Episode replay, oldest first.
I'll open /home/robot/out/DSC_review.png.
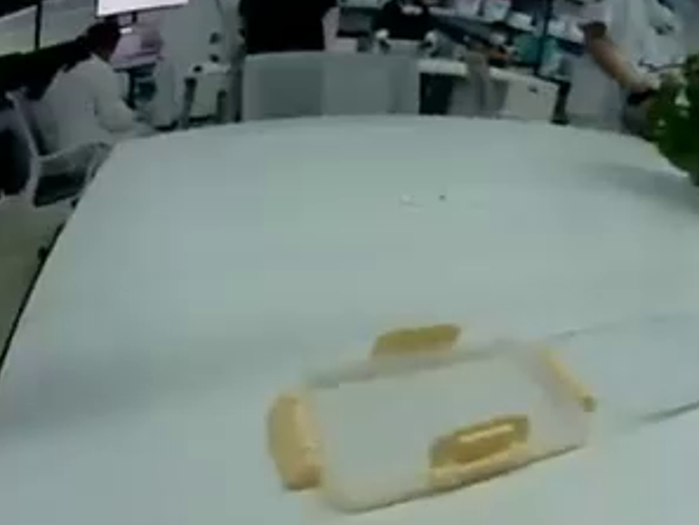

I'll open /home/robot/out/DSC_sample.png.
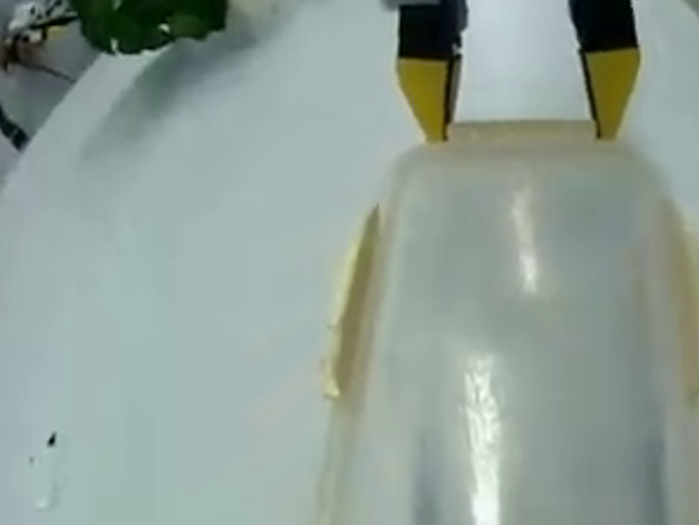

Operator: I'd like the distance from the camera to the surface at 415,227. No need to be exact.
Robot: Along the camera's viewing axis, the surface at 415,227 is 217 millimetres out.
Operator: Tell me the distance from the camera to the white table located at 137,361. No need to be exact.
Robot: In camera coordinates, the white table located at 137,361 has a depth of 336 millimetres.
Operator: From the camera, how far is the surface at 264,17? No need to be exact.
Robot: Measured from the camera, the surface at 264,17 is 617 millimetres away.
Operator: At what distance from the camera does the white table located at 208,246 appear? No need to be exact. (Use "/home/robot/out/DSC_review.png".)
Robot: The white table located at 208,246 has a depth from the camera of 519 millimetres.
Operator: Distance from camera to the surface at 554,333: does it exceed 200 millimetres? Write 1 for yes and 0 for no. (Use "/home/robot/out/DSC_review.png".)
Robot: 1
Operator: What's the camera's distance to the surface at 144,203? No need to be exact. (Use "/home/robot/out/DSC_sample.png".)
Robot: The scene depth at the surface at 144,203 is 466 millimetres.
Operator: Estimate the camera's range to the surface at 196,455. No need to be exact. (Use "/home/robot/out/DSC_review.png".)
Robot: Looking through the camera, the surface at 196,455 is about 272 millimetres away.
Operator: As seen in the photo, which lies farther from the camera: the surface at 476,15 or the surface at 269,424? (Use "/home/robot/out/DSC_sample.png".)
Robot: Of the surface at 476,15 and the surface at 269,424, the one farther from the camera is the surface at 476,15.
